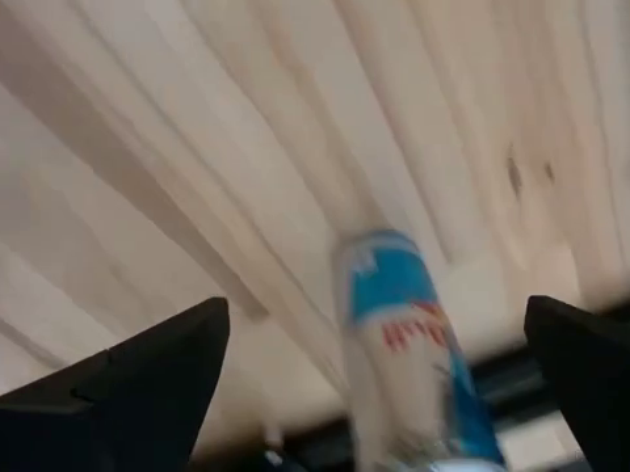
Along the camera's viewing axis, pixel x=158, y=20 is 18cm out.
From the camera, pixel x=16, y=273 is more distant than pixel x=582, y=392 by 16cm.
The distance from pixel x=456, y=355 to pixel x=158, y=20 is 19cm.
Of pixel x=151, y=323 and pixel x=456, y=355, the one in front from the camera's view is pixel x=456, y=355.
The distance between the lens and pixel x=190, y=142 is 21cm.
